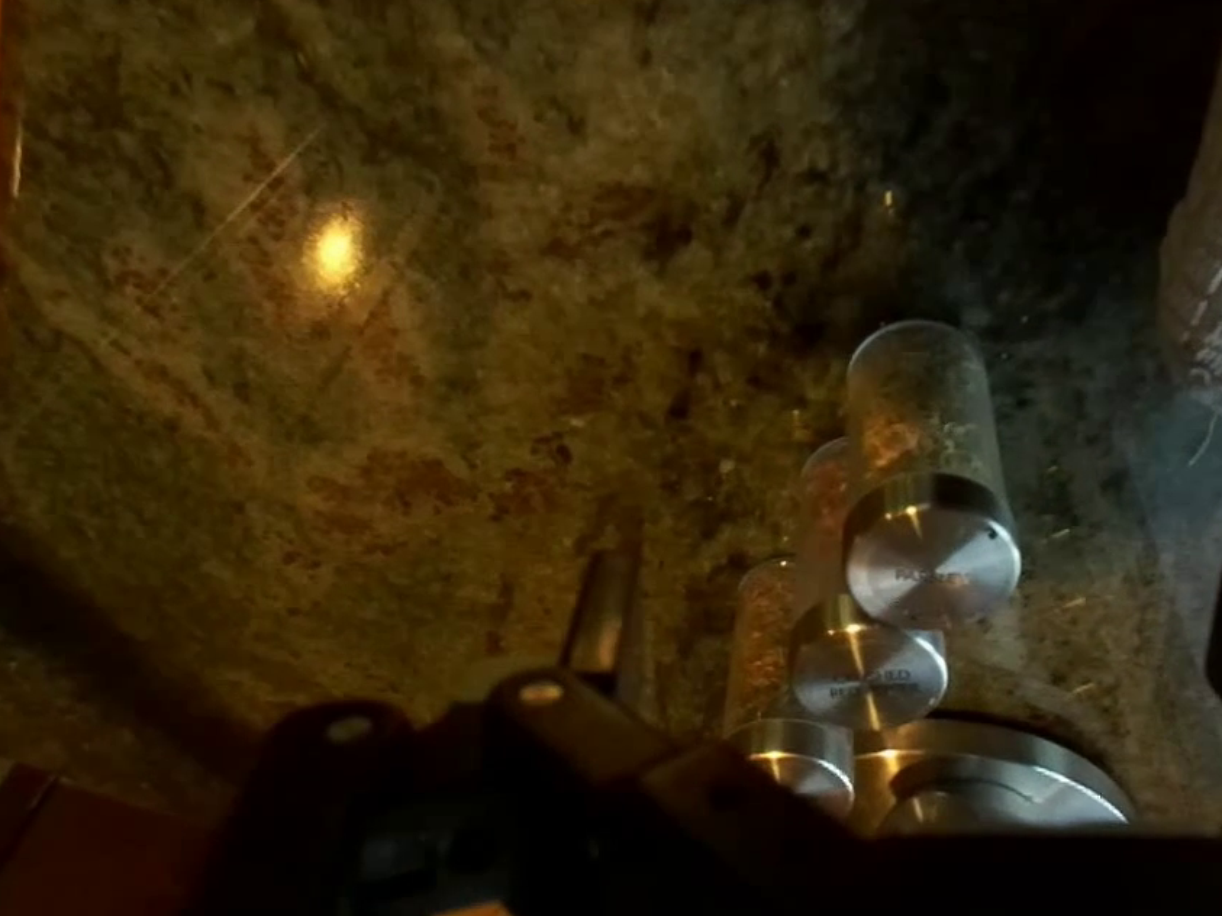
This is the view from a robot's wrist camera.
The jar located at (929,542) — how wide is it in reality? 4 centimetres
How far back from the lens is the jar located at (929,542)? 26 centimetres
